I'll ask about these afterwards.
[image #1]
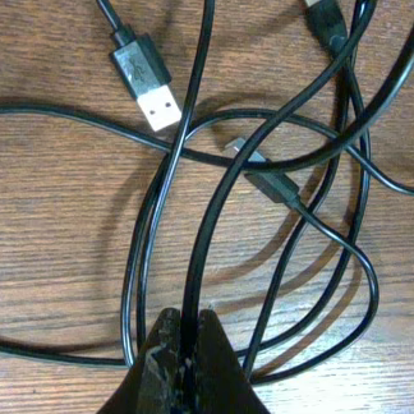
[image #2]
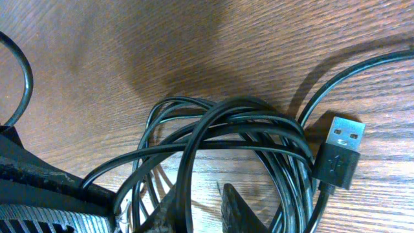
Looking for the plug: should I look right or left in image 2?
Right

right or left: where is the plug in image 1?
Left

